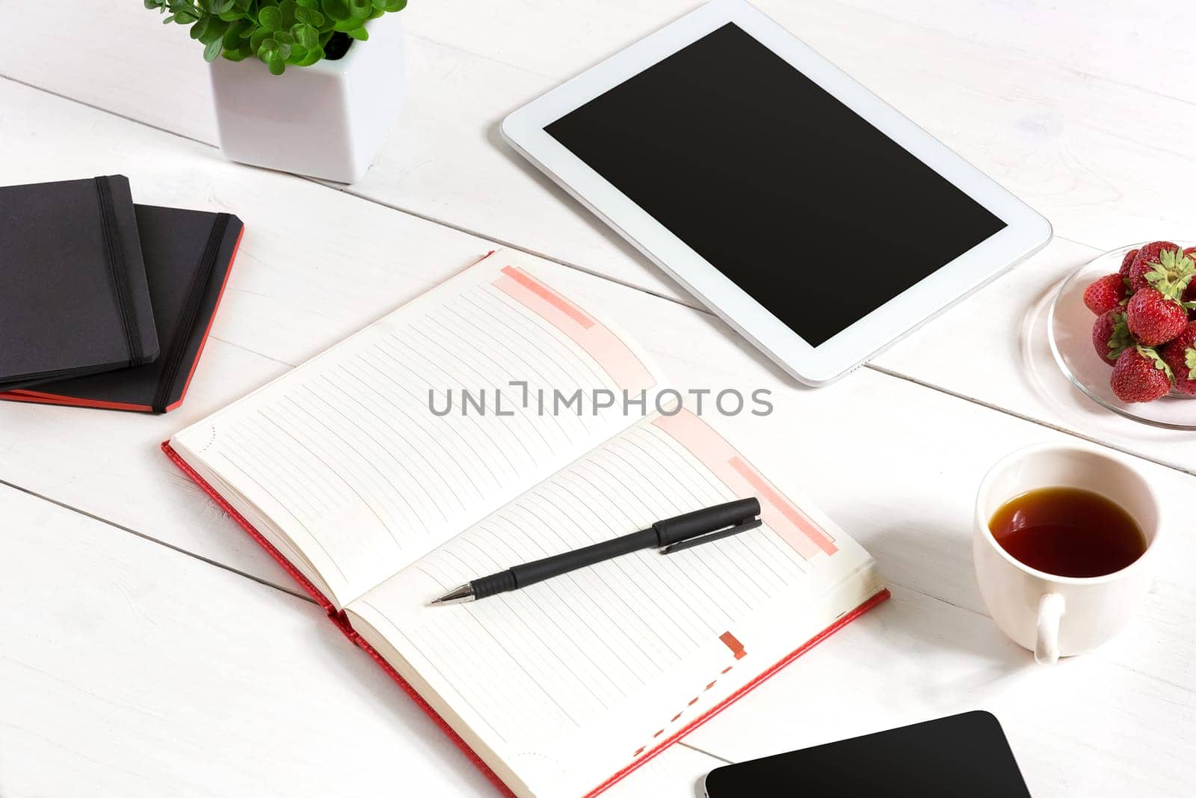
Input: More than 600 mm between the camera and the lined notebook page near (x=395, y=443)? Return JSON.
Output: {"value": true}
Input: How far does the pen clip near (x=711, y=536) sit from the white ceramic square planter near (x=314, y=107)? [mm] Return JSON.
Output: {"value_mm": 302}
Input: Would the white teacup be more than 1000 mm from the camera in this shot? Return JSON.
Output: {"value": false}
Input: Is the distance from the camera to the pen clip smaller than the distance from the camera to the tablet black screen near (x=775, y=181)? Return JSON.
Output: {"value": true}
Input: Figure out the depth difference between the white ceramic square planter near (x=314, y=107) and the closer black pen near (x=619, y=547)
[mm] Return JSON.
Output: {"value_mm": 123}
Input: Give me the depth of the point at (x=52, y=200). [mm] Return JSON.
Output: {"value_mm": 907}
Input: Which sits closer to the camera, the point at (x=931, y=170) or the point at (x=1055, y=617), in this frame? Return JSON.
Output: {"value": "point at (x=1055, y=617)"}
